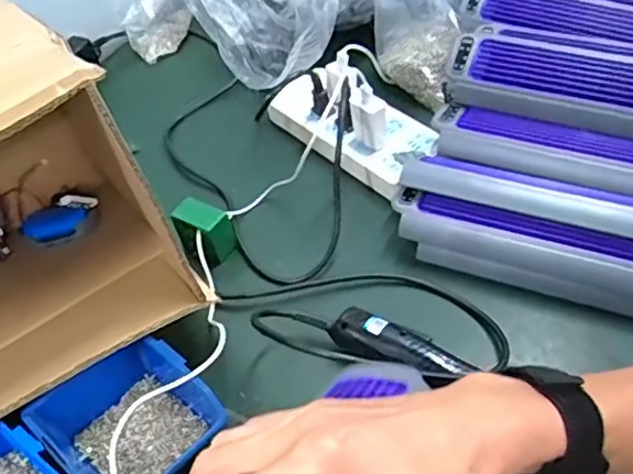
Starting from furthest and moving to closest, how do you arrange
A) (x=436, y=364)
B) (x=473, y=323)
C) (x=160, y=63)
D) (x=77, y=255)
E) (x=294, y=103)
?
1. (x=160, y=63)
2. (x=294, y=103)
3. (x=77, y=255)
4. (x=473, y=323)
5. (x=436, y=364)

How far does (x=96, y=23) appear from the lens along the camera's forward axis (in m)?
0.927

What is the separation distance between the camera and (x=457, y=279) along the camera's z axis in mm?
616

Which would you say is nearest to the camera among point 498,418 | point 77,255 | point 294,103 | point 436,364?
point 498,418

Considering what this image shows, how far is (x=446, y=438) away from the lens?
10.55 inches

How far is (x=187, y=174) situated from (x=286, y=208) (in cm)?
14.2

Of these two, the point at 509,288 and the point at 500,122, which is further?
the point at 500,122

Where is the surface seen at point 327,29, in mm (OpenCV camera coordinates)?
(15, -251, 791)

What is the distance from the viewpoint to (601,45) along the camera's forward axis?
2.246ft

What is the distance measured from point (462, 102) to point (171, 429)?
1.470 ft

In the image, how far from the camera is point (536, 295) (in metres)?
0.598

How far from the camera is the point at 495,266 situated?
606 millimetres

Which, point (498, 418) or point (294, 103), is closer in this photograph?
point (498, 418)

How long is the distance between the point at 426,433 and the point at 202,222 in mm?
429

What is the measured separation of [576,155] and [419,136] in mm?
178

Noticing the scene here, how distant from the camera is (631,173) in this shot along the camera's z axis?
60.6 centimetres

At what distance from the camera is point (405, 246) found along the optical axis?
644 millimetres

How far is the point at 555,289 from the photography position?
1.933ft

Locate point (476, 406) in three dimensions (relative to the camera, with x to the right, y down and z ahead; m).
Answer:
(0.073, 0.077, 0.284)

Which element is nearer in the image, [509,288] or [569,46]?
[509,288]

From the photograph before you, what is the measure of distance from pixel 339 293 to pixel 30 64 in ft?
1.070

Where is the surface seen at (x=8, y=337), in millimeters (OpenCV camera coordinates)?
(-274, 90, 592)

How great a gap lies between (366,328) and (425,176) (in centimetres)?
17.0
